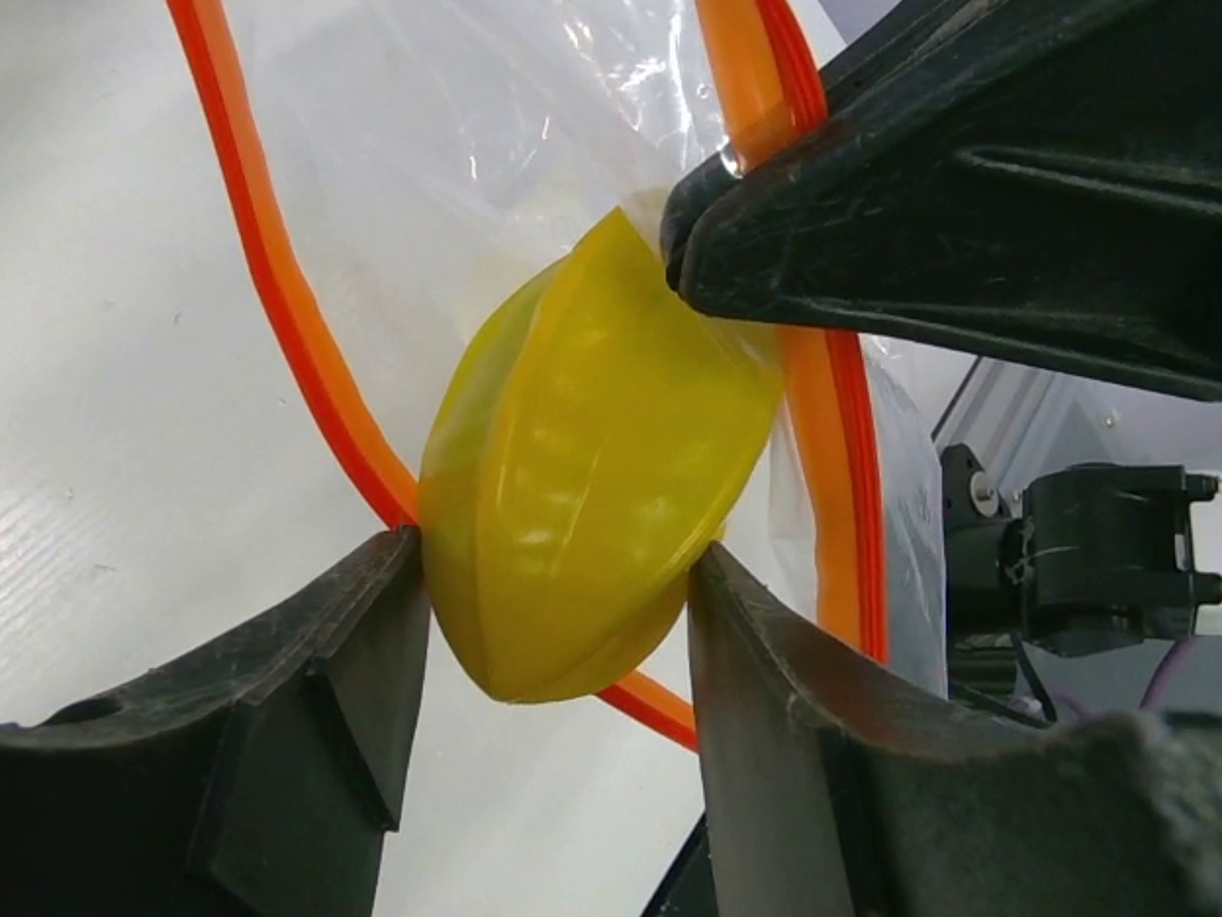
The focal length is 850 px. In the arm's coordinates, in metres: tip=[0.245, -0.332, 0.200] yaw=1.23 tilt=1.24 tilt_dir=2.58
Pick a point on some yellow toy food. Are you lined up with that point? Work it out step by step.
Yellow toy food: pixel (604, 422)
Going straight down, the gripper lands at: (556, 550)
Offset right in the picture ≈ -0.010 m, after correcting for the viewing angle (in raw pixels, the point is right of the landing spot)
Offset up in the picture ≈ 0.012 m
Picture right, in the arm's axes = (cos(yaw), sin(yaw)) = (cos(1.23), sin(1.23)) = (0.334, 0.942)
Picture up, in the arm's axes = (-sin(yaw), cos(yaw)) = (-0.942, 0.334)
Move = offset right × picture right + offset up × picture up = -0.010 × (0.334, 0.942) + 0.012 × (-0.942, 0.334) = (-0.015, -0.005) m
New position = tip + move = (0.245, -0.332) + (-0.015, -0.005) = (0.230, -0.337) m
Length of the move = √((-0.015)² + (-0.005)²) = 0.016 m
Lined up (within 0.02 m)? 0.016 < 0.02, so yes
